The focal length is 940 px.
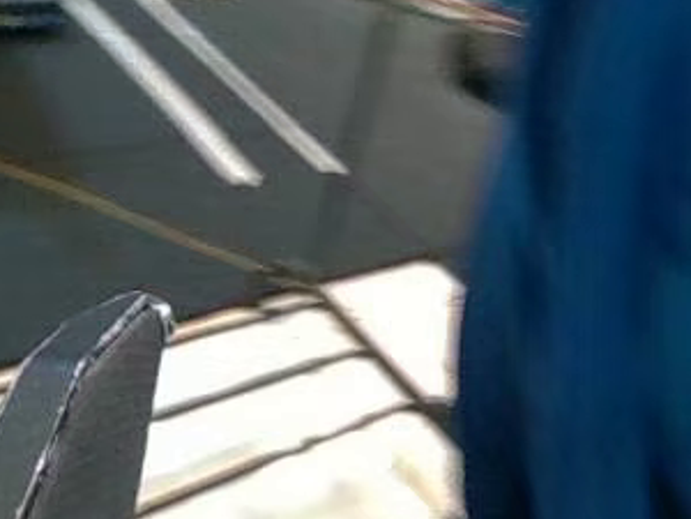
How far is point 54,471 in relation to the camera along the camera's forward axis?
7.8 cm

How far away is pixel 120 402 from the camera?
0.094 metres

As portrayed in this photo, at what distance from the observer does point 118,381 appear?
0.309ft

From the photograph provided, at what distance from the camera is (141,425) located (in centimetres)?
10.3
